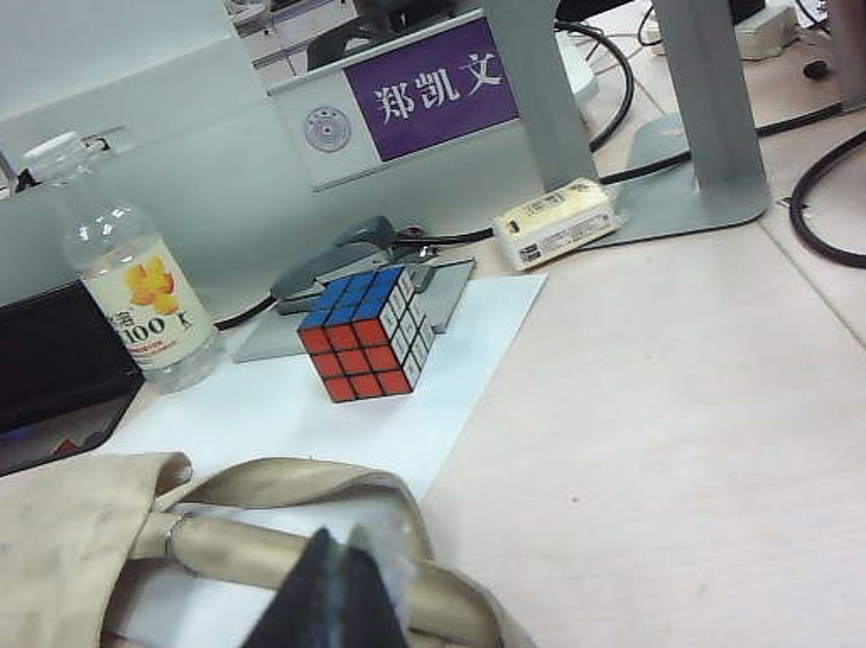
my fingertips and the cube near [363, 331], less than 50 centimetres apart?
Yep.
